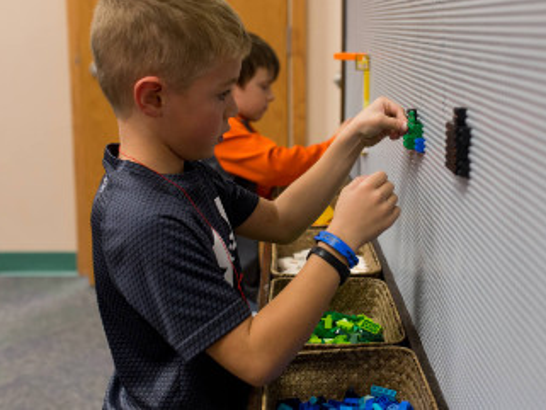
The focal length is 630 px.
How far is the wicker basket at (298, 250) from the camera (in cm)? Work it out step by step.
Opposite edges: (270, 254), (377, 253)
Real size ≈ 23.5 cm
Size in the image = sqrt((377 - 270)^2 + (254 - 253)^2) = 107 px
Depth = focal length * real size / size in the image = 630 * 23.5 / 107 = 138.4 cm
